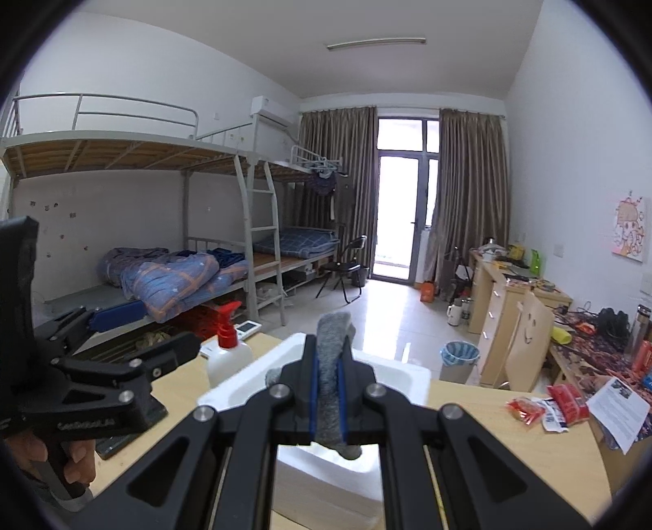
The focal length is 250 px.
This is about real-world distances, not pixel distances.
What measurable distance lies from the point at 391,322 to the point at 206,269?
1.80 meters

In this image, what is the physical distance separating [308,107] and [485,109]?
2.93 m

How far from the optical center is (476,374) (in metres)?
1.53

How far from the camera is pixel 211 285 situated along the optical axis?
5.271 ft

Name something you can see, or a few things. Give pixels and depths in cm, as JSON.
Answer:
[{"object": "soft grey knitted sock", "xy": [332, 367], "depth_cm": 10.1}]

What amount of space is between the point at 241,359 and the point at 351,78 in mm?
4013

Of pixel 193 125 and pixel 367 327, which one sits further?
pixel 367 327

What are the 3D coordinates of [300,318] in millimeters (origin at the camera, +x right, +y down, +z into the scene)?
(-258, 399, 2419)

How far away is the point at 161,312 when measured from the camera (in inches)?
46.18

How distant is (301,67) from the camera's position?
257.8 centimetres

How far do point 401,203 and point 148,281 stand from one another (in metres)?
3.38

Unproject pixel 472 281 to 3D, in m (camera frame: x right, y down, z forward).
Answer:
(1.677, 0.038, 2.526)

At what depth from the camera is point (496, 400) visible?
0.38 m

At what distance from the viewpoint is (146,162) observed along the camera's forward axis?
1519mm

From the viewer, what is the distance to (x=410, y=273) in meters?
3.64

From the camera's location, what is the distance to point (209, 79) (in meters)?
2.02

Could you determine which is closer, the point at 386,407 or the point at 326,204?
the point at 386,407

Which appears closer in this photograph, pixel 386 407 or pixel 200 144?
pixel 386 407
